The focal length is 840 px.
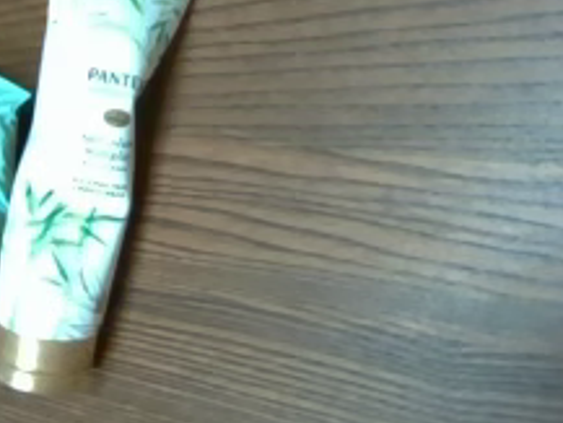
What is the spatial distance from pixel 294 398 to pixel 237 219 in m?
0.082

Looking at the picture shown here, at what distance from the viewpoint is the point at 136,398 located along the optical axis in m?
0.400

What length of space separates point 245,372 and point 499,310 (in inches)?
4.46

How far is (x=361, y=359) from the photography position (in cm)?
36.1

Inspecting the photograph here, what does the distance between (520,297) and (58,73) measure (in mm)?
209

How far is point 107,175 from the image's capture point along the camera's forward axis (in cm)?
36.7

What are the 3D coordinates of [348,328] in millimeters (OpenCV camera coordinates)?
(27, 49, 364)

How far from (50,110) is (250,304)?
123mm

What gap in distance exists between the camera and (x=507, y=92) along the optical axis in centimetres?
34.2

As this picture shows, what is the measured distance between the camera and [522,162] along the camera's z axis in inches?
13.38

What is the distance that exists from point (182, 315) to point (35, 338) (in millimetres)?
68

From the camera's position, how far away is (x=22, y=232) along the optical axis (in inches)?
14.24

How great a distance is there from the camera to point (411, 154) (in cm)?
35.5

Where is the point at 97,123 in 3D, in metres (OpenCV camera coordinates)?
(-0.080, -0.038, 0.359)

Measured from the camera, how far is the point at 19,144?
0.411 meters

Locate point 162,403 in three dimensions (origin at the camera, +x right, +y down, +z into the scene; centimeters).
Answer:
(-5.6, 8.9, 39.5)

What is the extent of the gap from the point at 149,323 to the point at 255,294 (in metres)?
0.057

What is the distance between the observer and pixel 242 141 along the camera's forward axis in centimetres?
38.3
